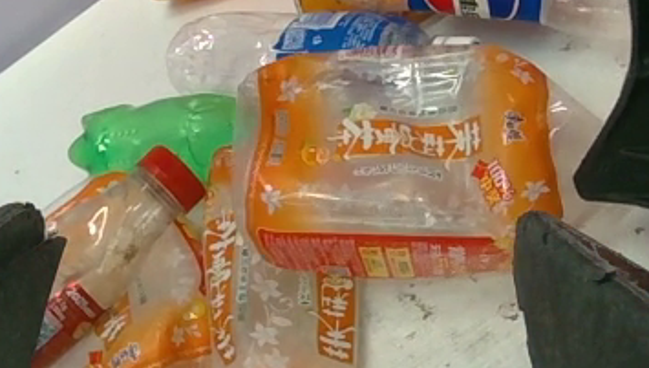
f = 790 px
**From where the camera stands, is point (105, 315) or point (125, 147) closer?
[1] point (105, 315) [2] point (125, 147)**
1

**From where the camera stands, is point (501, 169) or point (30, 116) closer?
[1] point (30, 116) [2] point (501, 169)**
2

**Compute the depth of point (339, 249) in camera coordinates.
[1] 155 centimetres [2] 319 centimetres [3] 37 centimetres [4] 76 centimetres**
3

**Find the depth of point (353, 187).
[1] 35 centimetres [2] 21 centimetres**
1

**is the camera less than 20 centimetres away from point (390, 145)
[1] Yes [2] No**
2

